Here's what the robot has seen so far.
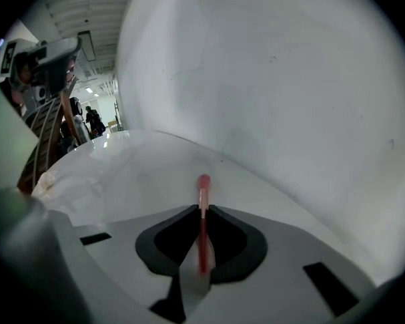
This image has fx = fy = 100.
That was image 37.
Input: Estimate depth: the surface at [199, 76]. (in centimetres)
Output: 16.6
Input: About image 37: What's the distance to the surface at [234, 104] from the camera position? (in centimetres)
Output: 14.7
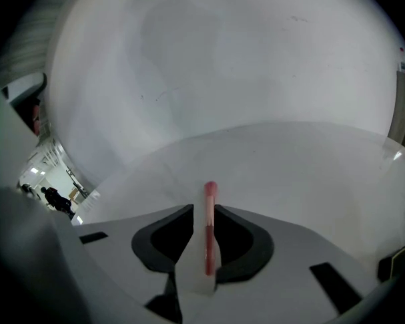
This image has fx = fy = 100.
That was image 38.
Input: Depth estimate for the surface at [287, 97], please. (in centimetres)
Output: 21.7
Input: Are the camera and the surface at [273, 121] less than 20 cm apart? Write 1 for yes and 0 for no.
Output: 0
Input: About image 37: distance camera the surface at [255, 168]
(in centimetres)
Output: 17.0
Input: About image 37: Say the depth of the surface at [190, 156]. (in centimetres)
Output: 21.6
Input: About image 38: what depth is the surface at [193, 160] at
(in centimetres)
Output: 25.2
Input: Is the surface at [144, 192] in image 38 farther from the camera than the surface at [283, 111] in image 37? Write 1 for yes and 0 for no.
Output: 1
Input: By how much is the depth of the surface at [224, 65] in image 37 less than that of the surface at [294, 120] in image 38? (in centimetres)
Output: 12.7
